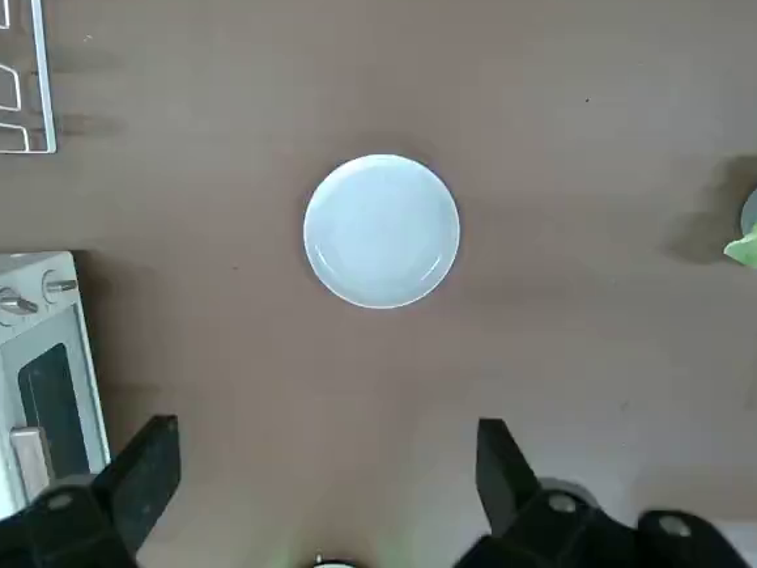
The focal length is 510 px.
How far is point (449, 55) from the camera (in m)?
0.579
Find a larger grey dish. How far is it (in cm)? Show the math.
Position in the image: (383, 229)
Opposite edges: (302, 231), (459, 231)
Size in the image = 459 - 302 = 157 px
Actual size ~ 18.6 cm
Distance = focal length * actual size / size in the image = 510 * 18.6 / 157 = 60.4 cm
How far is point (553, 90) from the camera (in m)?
0.587
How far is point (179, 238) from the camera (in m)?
0.622
